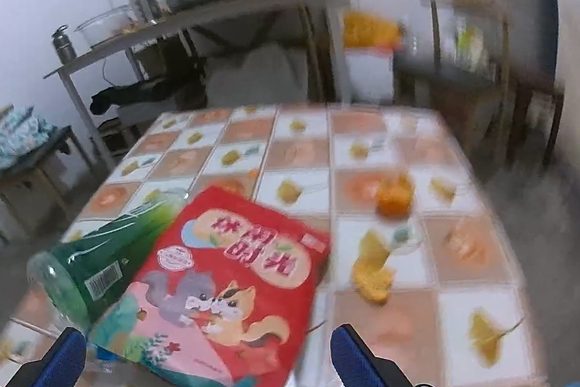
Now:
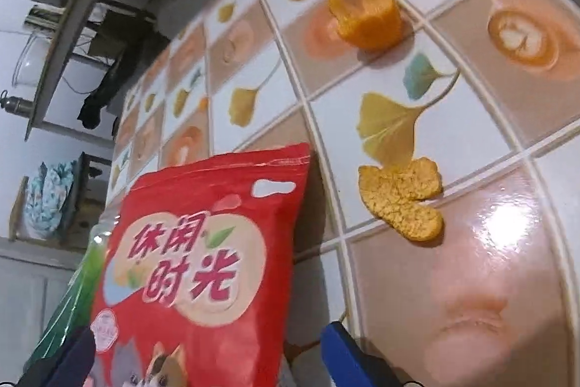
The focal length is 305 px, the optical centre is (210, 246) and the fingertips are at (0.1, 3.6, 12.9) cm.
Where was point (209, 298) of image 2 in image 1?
[275, 272]
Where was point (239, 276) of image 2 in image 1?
[295, 271]
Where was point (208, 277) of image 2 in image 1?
[276, 262]
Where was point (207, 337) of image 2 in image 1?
[271, 290]
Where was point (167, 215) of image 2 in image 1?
[244, 219]
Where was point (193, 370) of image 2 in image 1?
[259, 303]
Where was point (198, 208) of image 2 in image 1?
[270, 227]
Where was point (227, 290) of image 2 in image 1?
[287, 274]
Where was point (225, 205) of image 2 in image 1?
[288, 235]
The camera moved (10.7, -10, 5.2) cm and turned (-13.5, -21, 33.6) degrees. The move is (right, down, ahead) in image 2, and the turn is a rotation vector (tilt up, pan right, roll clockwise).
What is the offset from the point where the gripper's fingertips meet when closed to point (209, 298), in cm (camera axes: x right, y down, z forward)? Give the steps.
Match in image 1: (275, 272)
Lens distortion: small
Corrected for the turn = (275, 272) rotated by (13.5, 21, -33.6) degrees = (386, 116)
Disparity in y = 116 - 298 = -182 px
Pixels from centre = 116 - 246 = -130 px
Depth = (focal length · move down - pixels from centre · move ahead) / disparity = (305 · (-10) - (-130) · 5.2) / (-182) = (-3050 - (-676)) / (-182) = -2374 / (-182) = 13.0 cm
Right of the camera = (x - centre x) · depth / focal length = (209 - 210) · 13.0 / 305 = 0.0 cm
Down from the camera = (y - centre y) · depth / focal length = (298 - 246) · 13.0 / 305 = 2.2 cm
From the fingertips = (right, down, depth) - fingertips = (0.0, 2.2, 13.0) - (0.1, 3.6, 12.9) = (-0.1, -1.4, 0.1) cm
Would the fingertips close on that exact spot? maybe
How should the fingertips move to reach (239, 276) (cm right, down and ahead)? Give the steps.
Match in image 1: (295, 271)
Lens distortion: small
Corrected for the turn = (295, 271) rotated by (13.5, 21, -33.6) degrees = (411, 99)
Disparity in y = 99 - 276 = -177 px
Pixels from centre = 99 - 246 = -147 px
Depth = (focal length · move down - pixels from centre · move ahead) / disparity = (305 · (-10) - (-147) · 5.2) / (-177) = (-3050 - (-764.4)) / (-177) = -2285.6 / (-177) = 12.9 cm
Right of the camera = (x - centre x) · depth / focal length = (239 - 210) · 12.9 / 305 = 1.2 cm
Down from the camera = (y - centre y) · depth / focal length = (276 - 246) · 12.9 / 305 = 1.3 cm
From the fingertips = (right, down, depth) - fingertips = (1.2, 1.3, 12.9) - (0.1, 3.6, 12.9) = (1.1, -2.3, 0.0) cm
Would the fingertips close on that exact spot? no
